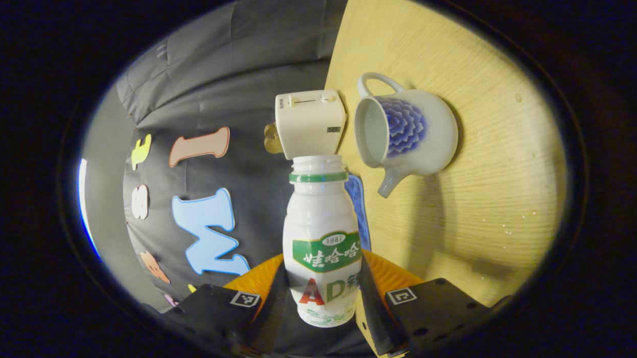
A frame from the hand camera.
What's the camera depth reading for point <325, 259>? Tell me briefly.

Roughly 8.5 cm from the viewpoint.

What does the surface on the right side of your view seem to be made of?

It seems to be made of light-coloured wood, or something with a wood-grain finish.

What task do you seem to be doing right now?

I seem to be gripping an object, perhaps to move it or pour from it.

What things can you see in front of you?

White bottle, spouted ceramic vessel, small cream toaster-like object, colourful letter cutouts, dark cloth, wooden surface.

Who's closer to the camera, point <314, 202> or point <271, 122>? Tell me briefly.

I'd say point <314, 202>.

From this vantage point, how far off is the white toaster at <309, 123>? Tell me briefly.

Roughly 33.1 cm.

